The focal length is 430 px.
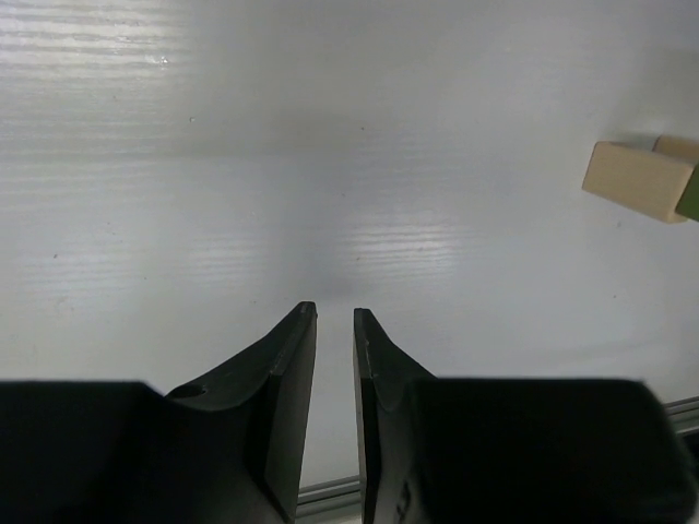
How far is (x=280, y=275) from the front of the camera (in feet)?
0.765

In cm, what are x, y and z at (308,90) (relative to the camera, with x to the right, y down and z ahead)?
(-1.9, -8.0, 19.5)

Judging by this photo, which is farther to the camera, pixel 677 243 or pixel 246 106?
pixel 677 243

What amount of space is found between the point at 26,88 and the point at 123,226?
0.210 feet

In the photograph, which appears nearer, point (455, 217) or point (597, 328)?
point (455, 217)

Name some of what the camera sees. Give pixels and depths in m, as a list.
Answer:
- pale tan wooden block (639, 180): 0.228 m

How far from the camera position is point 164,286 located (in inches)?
8.56

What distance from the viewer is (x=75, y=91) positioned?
0.170m

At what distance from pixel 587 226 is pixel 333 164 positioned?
0.179 meters

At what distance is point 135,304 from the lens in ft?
0.712

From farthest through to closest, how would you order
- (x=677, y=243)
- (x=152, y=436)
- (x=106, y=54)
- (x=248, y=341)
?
1. (x=677, y=243)
2. (x=248, y=341)
3. (x=106, y=54)
4. (x=152, y=436)

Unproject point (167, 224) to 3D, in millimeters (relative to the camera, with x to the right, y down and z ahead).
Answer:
(-87, -20, 204)

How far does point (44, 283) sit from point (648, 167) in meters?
0.307

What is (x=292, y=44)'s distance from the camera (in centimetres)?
18.5

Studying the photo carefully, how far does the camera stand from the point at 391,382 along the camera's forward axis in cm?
8.1

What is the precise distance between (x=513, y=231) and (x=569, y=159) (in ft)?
0.172

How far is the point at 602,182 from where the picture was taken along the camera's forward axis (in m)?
0.251

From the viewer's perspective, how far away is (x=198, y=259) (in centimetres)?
21.6
